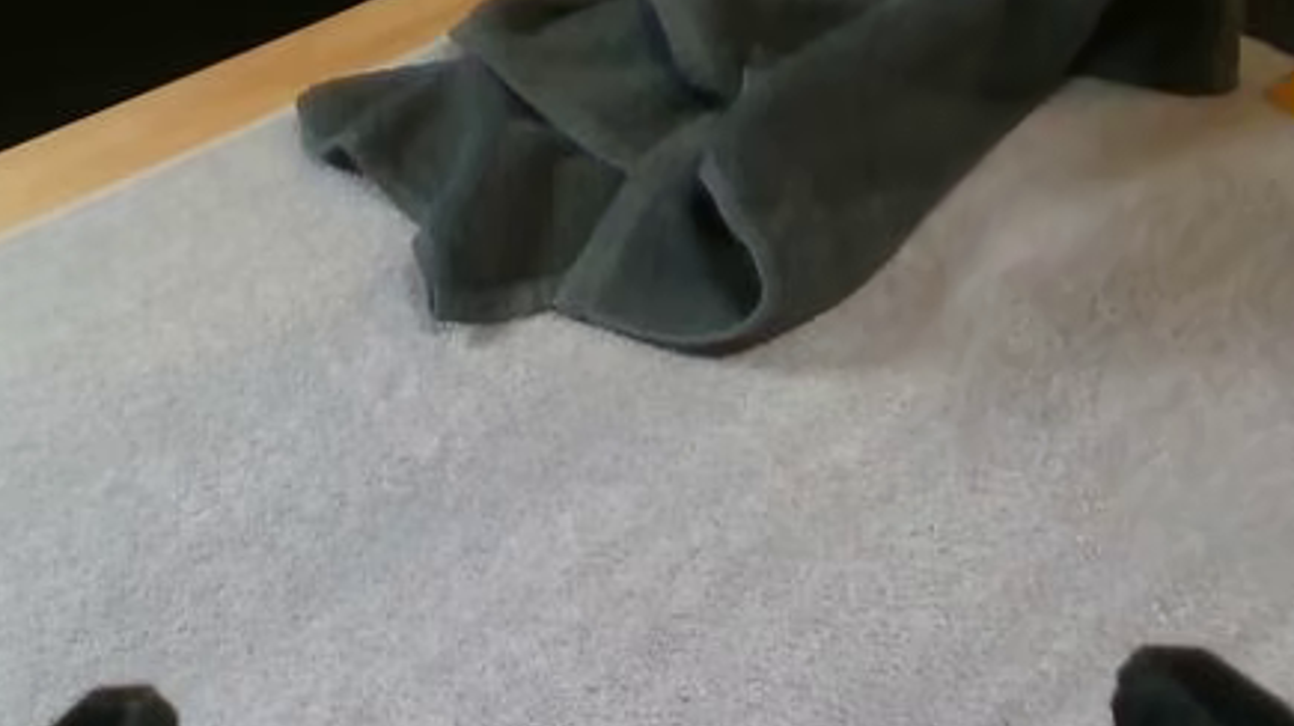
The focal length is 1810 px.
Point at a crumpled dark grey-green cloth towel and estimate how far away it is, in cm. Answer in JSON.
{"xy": [771, 117], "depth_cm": 61.4}
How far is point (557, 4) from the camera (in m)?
0.744
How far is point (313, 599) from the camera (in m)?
0.531
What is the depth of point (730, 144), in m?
0.612
